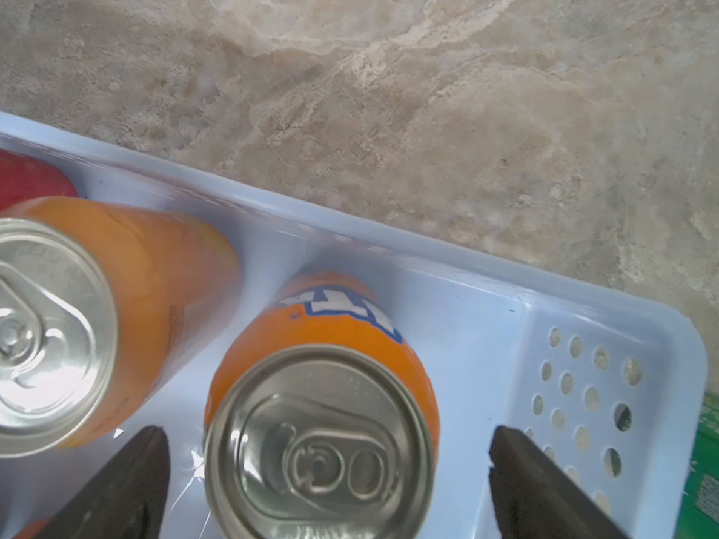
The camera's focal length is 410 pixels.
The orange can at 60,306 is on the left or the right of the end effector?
Left, that's it.

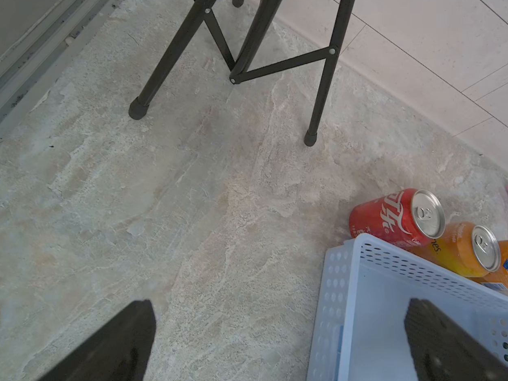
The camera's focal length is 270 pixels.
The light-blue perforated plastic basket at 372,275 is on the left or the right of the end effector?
Right, that's it.

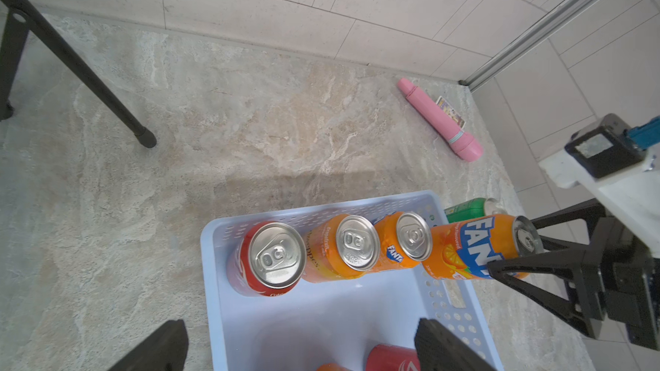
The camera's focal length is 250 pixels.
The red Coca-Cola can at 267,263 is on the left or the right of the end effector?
Left, that's it.

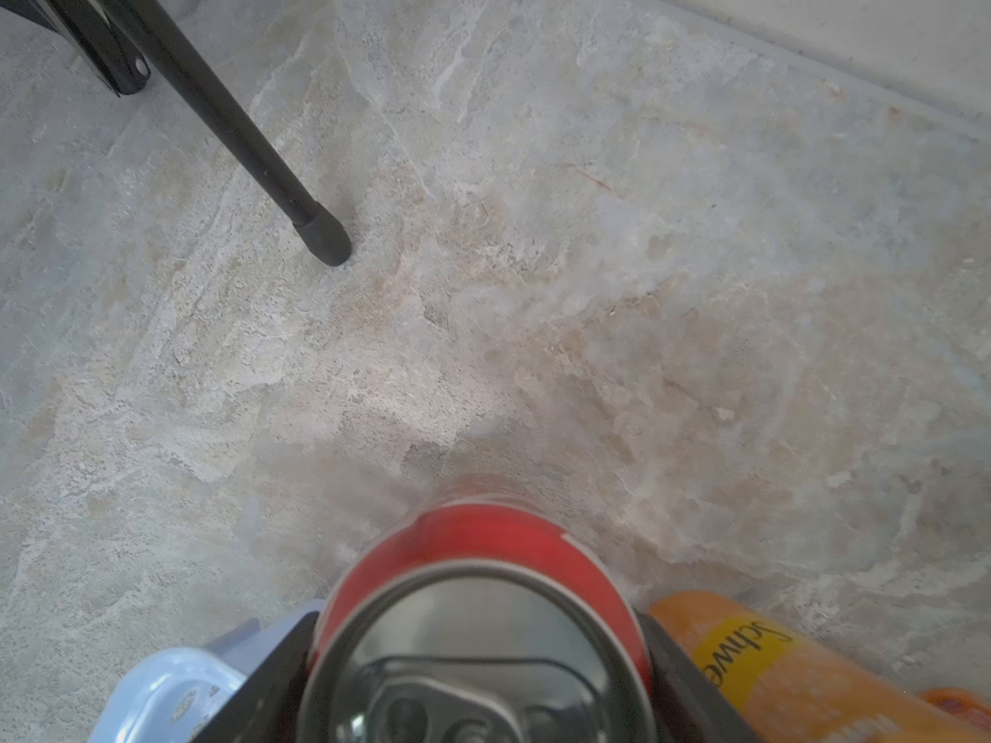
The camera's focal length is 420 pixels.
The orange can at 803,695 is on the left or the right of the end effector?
Right, that's it.

